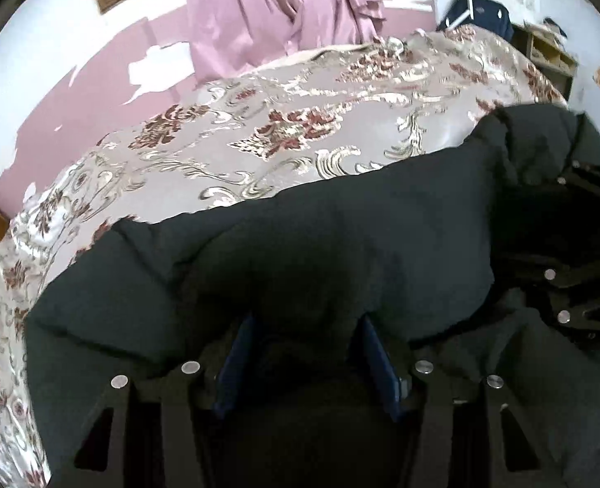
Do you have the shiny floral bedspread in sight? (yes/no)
yes
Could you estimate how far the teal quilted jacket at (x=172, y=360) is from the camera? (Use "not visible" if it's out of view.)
not visible
